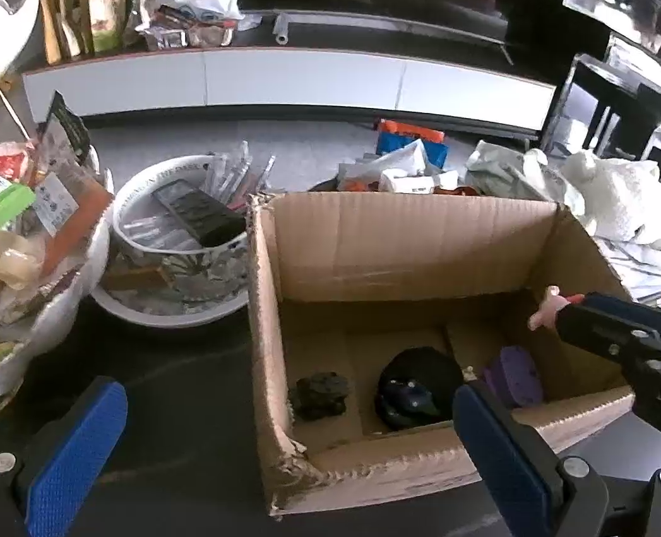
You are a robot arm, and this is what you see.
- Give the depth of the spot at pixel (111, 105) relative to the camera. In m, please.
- 1.076 m.
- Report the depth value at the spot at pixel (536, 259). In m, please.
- 0.270 m.
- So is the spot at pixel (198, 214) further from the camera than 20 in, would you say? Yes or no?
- No.
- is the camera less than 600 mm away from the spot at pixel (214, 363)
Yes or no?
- Yes.
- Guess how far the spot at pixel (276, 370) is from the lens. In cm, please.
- 16.3 cm.
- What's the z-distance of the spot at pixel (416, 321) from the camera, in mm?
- 325 mm.
